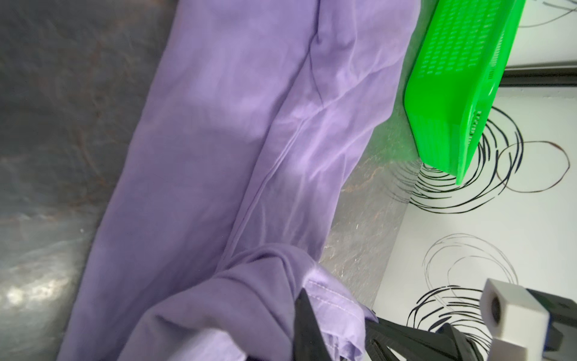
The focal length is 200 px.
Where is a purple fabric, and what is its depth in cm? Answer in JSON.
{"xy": [273, 89], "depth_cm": 12.9}
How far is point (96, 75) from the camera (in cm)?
8.4
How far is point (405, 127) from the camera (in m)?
0.389
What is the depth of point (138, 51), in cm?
9.1
